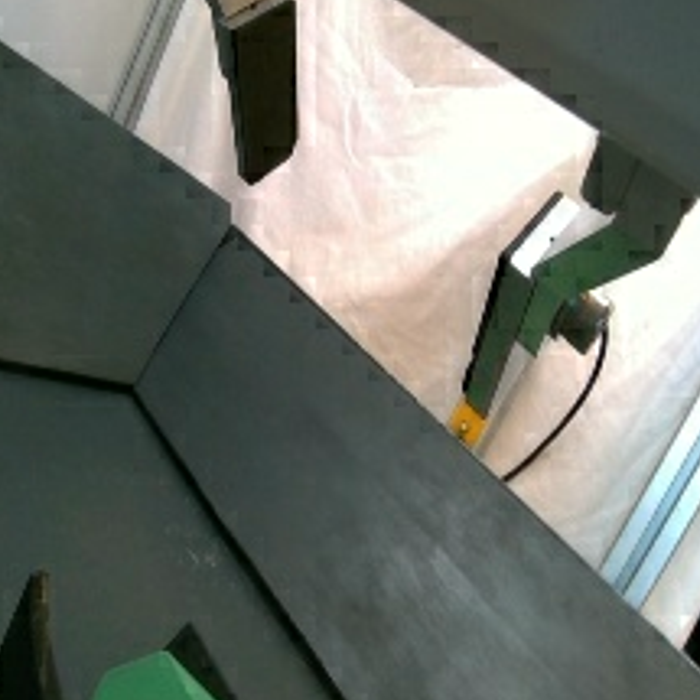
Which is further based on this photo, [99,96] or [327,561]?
[99,96]

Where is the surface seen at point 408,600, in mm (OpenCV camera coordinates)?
(45, 144, 390)

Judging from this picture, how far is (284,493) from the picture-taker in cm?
43.6

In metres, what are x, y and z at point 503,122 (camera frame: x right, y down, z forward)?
(0.178, -0.199, 0.601)

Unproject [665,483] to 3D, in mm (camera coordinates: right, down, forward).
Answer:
(282, 90, 460)

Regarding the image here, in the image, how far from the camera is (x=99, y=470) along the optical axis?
38.0cm

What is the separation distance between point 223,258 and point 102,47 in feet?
1.654

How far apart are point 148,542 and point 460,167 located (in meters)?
0.458

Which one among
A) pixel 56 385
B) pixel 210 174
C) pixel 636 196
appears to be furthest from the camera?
pixel 210 174

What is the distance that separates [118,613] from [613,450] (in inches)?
17.67

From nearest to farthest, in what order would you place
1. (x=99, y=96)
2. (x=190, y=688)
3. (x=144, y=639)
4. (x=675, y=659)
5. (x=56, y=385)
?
1. (x=190, y=688)
2. (x=144, y=639)
3. (x=675, y=659)
4. (x=56, y=385)
5. (x=99, y=96)

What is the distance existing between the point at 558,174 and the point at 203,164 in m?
0.532

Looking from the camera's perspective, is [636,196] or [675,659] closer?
[636,196]

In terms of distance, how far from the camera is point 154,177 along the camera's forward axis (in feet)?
1.798

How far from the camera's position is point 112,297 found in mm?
485

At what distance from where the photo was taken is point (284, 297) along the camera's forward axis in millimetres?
574

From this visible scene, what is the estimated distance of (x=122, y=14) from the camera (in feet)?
2.901

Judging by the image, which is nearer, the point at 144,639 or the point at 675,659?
the point at 144,639

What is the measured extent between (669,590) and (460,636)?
0.682ft

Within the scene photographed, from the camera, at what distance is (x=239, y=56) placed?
12.8 cm

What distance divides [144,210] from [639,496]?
1.753 feet

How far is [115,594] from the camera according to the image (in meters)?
0.301

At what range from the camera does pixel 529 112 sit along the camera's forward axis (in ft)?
1.929
